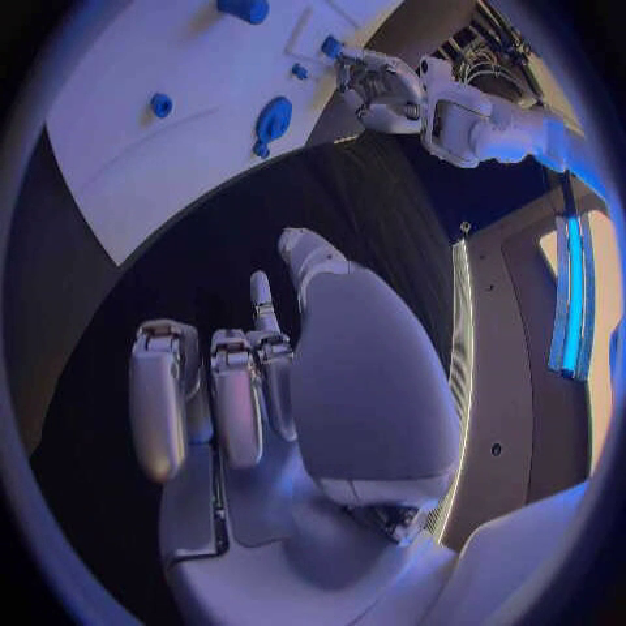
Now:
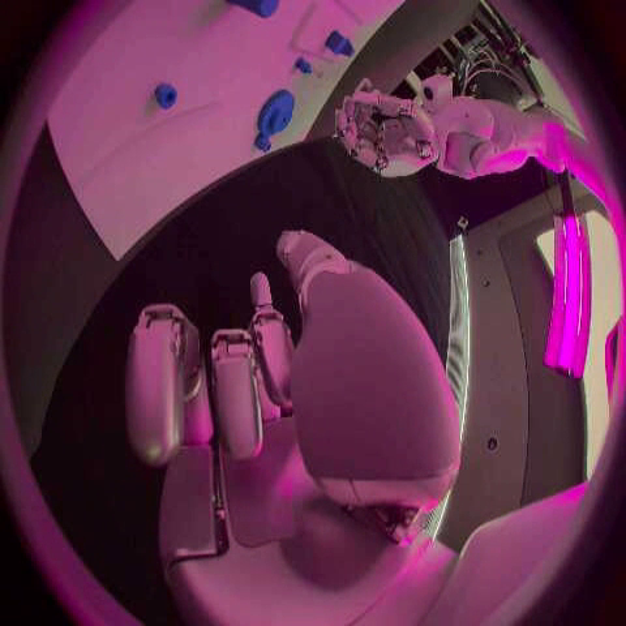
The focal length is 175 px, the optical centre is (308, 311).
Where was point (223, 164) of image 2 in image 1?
[222, 172]
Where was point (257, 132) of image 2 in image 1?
[255, 138]
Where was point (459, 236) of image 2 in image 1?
[462, 240]
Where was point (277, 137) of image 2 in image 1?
[275, 143]
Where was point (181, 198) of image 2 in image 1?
[181, 206]
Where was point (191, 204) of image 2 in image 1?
[190, 211]
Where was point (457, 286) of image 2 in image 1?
[459, 288]
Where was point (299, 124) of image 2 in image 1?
[297, 130]
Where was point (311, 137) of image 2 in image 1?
[310, 144]
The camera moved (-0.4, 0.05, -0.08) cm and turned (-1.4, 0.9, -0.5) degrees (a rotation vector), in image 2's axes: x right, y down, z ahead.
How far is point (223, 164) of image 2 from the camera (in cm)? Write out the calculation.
Match in image 1: (222, 172)
Lens distortion: too large to triangulate
Depth ≈ 18.6 cm
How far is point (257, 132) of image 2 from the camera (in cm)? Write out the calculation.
Match in image 1: (255, 138)
Lens distortion: too large to triangulate
Depth ≈ 18.8 cm
